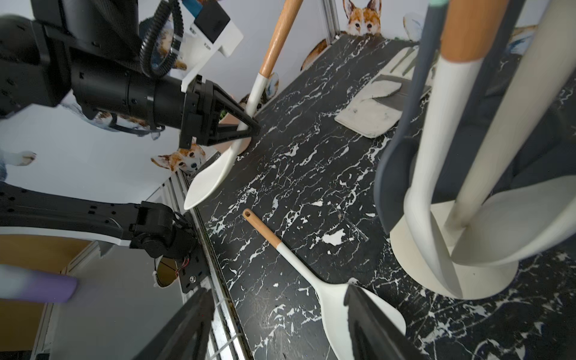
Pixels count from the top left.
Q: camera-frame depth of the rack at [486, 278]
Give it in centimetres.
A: 25.1
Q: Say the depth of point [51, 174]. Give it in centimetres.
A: 57.3
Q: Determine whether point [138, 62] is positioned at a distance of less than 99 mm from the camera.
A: no
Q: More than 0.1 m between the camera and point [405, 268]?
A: yes
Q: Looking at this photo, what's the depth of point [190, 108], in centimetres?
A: 21.9
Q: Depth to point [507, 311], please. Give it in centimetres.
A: 23.4
